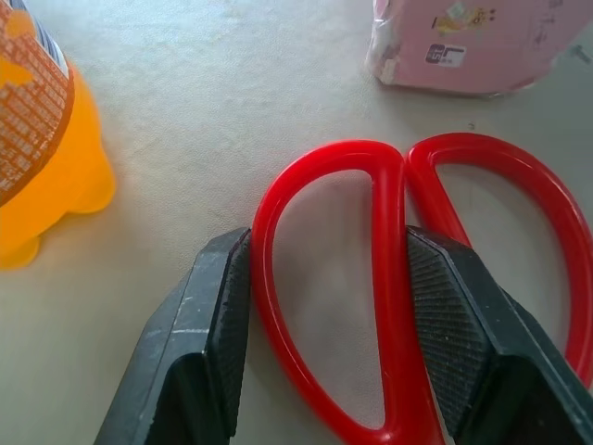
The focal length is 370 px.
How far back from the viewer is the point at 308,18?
0.450 feet

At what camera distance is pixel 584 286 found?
0.101 meters

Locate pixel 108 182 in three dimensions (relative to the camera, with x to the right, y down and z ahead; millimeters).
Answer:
(-53, -12, 103)

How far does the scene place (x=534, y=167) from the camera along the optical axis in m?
0.111

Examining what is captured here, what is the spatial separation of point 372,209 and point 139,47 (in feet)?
0.334

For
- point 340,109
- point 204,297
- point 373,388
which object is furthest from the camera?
point 340,109

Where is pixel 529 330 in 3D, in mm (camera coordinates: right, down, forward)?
(39, 18, 60)

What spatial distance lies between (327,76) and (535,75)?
0.216 ft

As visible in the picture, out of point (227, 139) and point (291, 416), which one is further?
point (227, 139)

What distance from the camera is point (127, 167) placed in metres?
0.112

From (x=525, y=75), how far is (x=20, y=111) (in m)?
0.137

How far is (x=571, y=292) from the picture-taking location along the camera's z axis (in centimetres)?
10.4

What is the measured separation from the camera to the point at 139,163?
0.368 feet

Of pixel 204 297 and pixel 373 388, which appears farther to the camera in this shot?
pixel 373 388

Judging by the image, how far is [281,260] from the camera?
0.101 metres

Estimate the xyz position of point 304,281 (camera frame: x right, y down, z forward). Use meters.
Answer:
(0.002, 0.016, 0.099)

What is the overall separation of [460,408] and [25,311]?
10.6 centimetres

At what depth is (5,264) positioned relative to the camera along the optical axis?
0.096 metres

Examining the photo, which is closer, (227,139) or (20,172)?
(20,172)

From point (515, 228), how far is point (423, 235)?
0.039 meters

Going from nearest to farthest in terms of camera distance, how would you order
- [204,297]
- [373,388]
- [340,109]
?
[204,297]
[373,388]
[340,109]

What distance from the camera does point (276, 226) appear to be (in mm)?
103

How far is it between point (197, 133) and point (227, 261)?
5.8 centimetres
